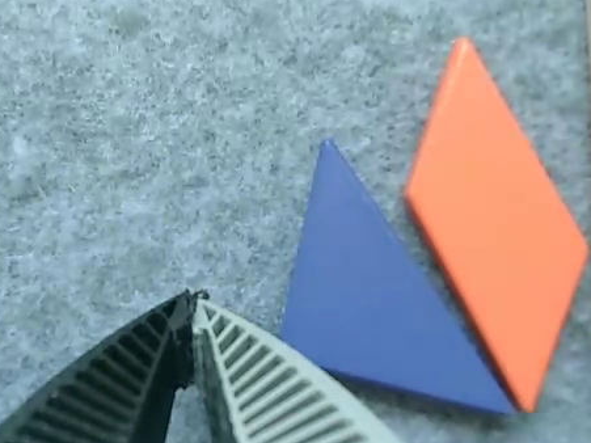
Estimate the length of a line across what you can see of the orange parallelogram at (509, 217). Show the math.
Real size ≈ 2.5 cm
Edges: (438, 256), (557, 191)
Size in the image = √((557 - 438)² + (256 - 191)²) = 136 px
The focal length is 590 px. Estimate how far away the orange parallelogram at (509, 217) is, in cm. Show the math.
Distance = focal length × real size / size in the image = 590 × 2.5 / 136 = 10.8 cm
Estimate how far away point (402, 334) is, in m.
0.116
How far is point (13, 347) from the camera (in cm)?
13.7
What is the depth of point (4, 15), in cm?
14.1
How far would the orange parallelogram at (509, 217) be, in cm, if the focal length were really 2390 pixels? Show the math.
Distance = focal length × real size / size in the image = 2390 × 2.5 / 136 = 43.9 cm
